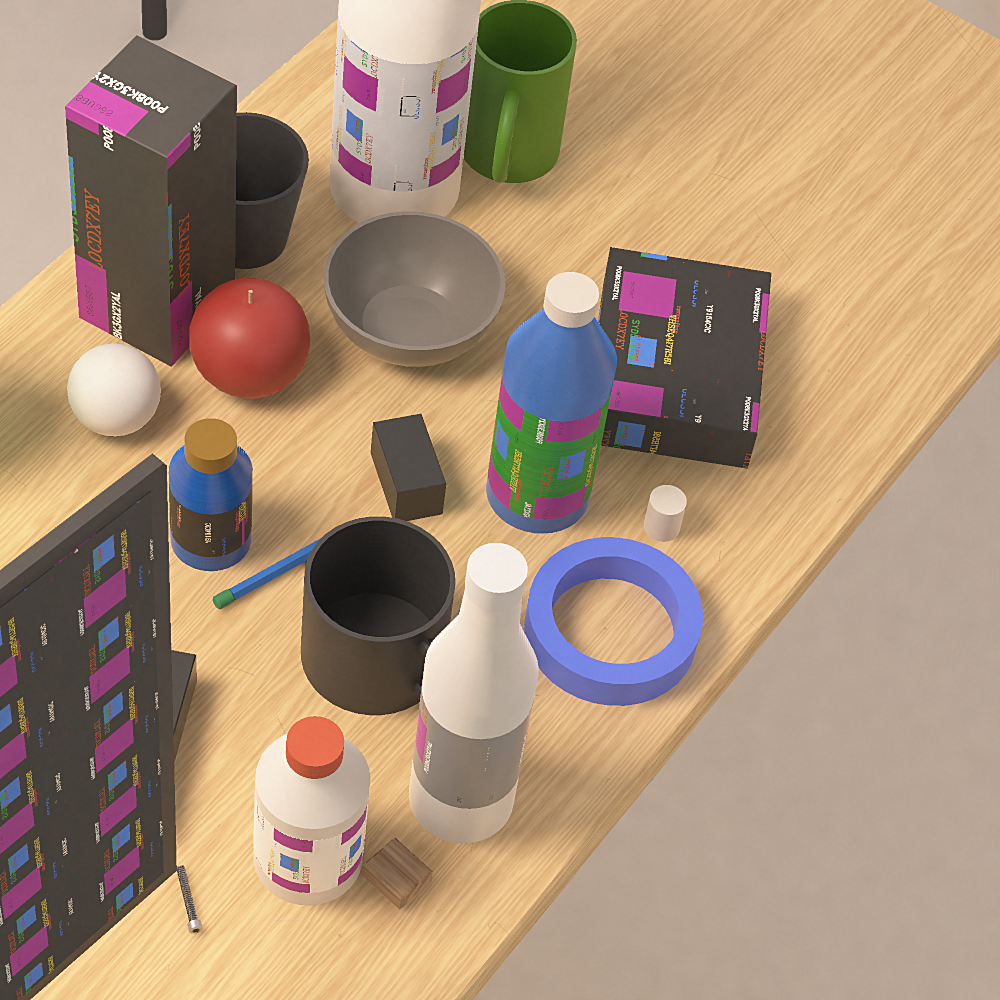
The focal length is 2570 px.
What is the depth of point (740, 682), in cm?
246.9
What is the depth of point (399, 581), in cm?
151.7
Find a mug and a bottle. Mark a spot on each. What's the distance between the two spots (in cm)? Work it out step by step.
Mug: at (374, 599), depth: about 152.9 cm
Bottle: at (310, 813), depth: about 133.8 cm
Difference across the image: about 10.7 cm
Depth difference = 152.9 - 133.8 = 19.1 cm
Total distance = sqrt(difference across the image^2 + depth difference^2) = sqrt(10.7^2 + 19.1^2) = 21.9 cm
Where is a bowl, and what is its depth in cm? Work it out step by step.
Position in the image: (413, 287)
Edge pixels: (324, 289), (504, 289)
Apparent span = 504 - 324 = 180 px
Real span: about 11.4 cm
Distance = focal length * real span / apparent span = 2570 * 11.4 / 180 = 162.8 cm
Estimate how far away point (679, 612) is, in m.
1.519
